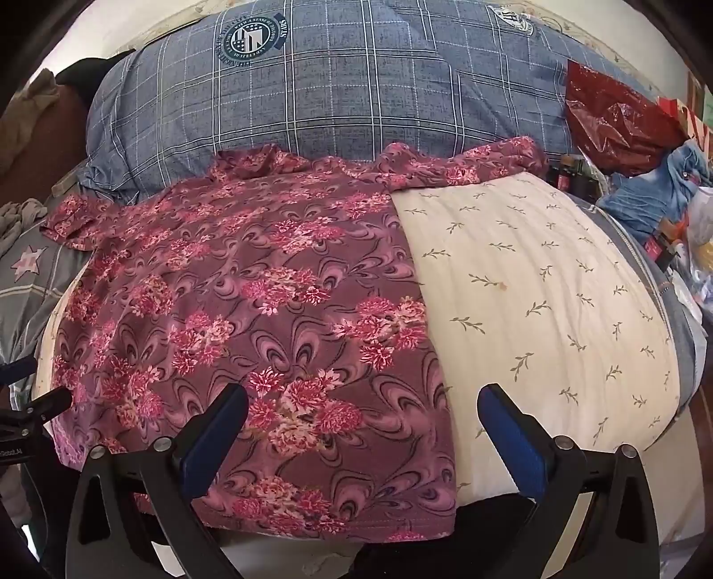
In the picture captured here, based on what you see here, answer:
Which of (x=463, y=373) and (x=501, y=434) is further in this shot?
(x=463, y=373)

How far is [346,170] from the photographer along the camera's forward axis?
13.61 inches

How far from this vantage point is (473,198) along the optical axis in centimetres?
29.4

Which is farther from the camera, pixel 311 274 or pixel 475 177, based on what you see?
pixel 475 177

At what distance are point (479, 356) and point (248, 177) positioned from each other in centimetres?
41.4

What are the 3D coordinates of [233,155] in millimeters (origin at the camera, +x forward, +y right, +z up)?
(409, -230, 268)

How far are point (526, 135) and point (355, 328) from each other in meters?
0.501

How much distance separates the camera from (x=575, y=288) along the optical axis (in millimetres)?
194

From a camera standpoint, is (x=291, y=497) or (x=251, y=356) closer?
(x=291, y=497)

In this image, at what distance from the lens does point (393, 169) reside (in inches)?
13.60

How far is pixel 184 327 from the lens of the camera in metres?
0.170

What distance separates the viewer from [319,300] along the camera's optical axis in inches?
7.25

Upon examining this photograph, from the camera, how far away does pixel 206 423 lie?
7.1 centimetres

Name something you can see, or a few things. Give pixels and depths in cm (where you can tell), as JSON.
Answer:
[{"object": "cushion", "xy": [535, 303], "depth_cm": 18.6}, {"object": "red plastic bag", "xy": [615, 116]}, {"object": "blue plaid pillow", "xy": [339, 89], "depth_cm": 35.9}]

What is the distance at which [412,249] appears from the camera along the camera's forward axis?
0.745ft

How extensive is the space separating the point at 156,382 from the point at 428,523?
183mm

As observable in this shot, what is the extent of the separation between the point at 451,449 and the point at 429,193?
0.913 feet

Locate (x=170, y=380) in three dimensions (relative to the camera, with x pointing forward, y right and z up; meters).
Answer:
(0.141, -0.123, -0.050)
